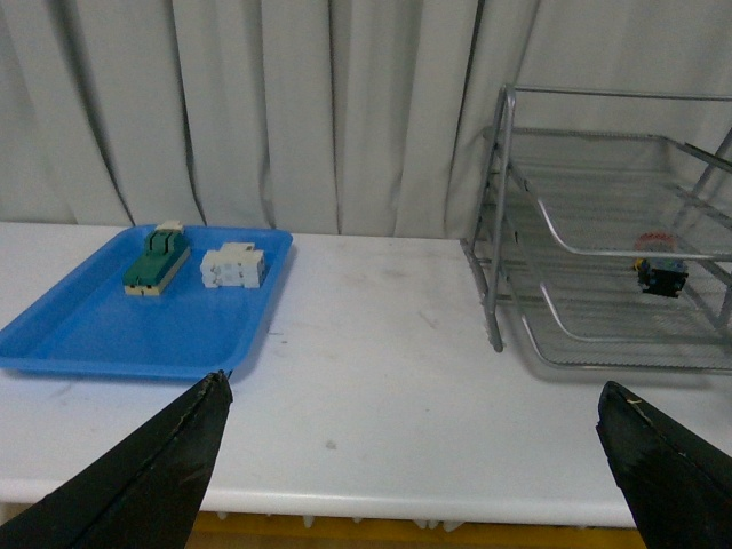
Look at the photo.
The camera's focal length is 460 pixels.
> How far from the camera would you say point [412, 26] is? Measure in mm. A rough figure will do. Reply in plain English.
Around 583 mm.
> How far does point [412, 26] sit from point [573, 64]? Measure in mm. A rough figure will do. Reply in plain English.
Best guess: 220 mm.
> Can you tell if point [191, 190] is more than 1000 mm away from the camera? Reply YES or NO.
NO
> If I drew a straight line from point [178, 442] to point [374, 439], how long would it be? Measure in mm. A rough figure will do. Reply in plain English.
Roughly 349 mm in a straight line.
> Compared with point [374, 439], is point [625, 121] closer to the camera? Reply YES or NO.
NO
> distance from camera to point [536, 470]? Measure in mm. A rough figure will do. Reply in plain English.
Its depth is about 382 mm.
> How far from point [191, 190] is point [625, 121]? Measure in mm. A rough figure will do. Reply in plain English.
Around 654 mm.
